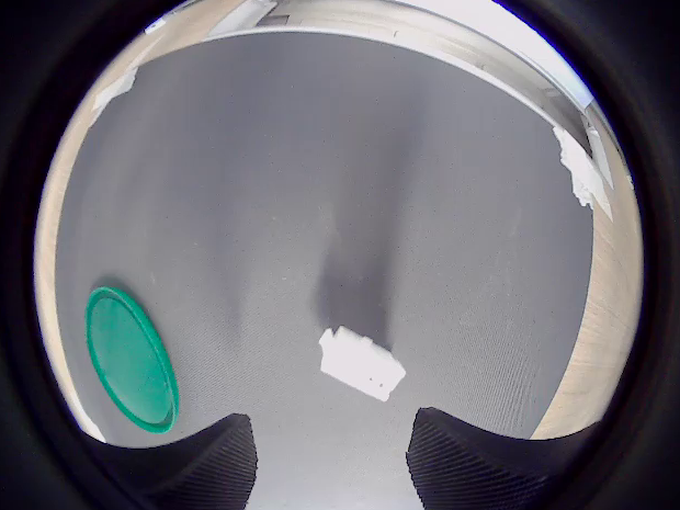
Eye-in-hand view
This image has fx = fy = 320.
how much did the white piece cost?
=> Can't tell from the photo
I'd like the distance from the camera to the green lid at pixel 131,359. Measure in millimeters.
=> 107
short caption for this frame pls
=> Gripper above objects on a grey mat
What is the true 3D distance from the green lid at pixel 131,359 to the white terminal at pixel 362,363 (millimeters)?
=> 117
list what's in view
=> A green round lid-like object, a small white plastic block, a grey mat taped to a light wood surface, and two dark gripper fingers.
